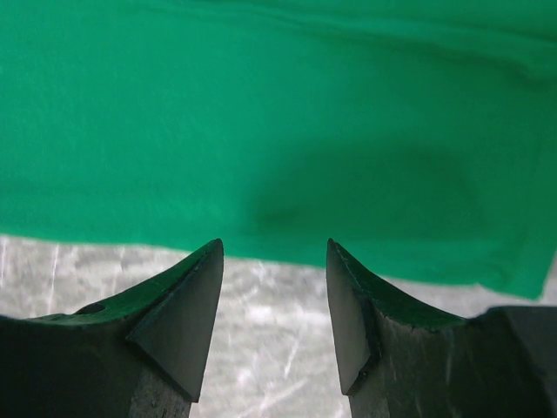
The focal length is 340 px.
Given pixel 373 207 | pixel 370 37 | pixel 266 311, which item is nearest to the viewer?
pixel 370 37

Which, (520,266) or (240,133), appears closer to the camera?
(240,133)

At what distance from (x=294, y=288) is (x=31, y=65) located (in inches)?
6.61

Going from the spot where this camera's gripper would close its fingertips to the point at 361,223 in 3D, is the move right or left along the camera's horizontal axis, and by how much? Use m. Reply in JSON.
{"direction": "right", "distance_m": 0.045}

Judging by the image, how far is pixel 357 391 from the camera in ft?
0.27

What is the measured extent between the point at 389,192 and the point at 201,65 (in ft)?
0.35

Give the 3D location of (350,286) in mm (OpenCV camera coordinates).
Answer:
(18, 22, 93)

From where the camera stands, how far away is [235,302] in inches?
7.99

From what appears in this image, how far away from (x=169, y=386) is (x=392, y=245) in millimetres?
134

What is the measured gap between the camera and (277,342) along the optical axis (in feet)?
0.71

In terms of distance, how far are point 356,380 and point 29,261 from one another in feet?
0.66

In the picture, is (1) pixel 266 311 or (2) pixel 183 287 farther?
(1) pixel 266 311

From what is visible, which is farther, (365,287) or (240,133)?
(240,133)

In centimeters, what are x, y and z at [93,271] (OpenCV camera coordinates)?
(-11.1, 3.7, 19.6)

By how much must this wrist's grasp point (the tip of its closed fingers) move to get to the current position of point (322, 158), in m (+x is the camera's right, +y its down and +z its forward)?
(0.023, -0.042, 0.016)

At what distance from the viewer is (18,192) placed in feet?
0.57

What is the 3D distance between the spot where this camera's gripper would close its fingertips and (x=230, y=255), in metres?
0.05

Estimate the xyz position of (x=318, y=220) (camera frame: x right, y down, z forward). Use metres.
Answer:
(0.017, 0.007, 0.178)

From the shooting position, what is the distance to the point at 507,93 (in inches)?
5.89

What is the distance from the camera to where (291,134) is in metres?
0.16

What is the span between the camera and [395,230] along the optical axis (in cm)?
18.0

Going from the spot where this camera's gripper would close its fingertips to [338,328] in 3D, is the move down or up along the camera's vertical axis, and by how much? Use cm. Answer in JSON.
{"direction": "down", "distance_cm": 2.0}

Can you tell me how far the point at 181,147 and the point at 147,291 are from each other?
0.09 m

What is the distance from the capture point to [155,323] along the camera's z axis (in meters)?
0.07

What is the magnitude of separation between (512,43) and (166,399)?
0.587ft

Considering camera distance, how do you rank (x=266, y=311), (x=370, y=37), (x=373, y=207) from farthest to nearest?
1. (x=266, y=311)
2. (x=373, y=207)
3. (x=370, y=37)

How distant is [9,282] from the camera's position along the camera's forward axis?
20.1 centimetres
